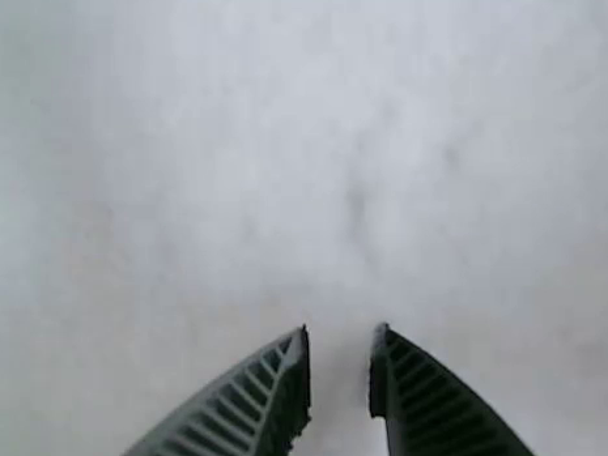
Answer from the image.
1. How much distance separates the camera from point x=290, y=248 in millimetres?
162
2. Estimate the distance between the camera and point x=405, y=179. Measure in millimetres.
156
3. Compute the depth of point x=179, y=316 in camera coordinates. Measure in millimetres.
169
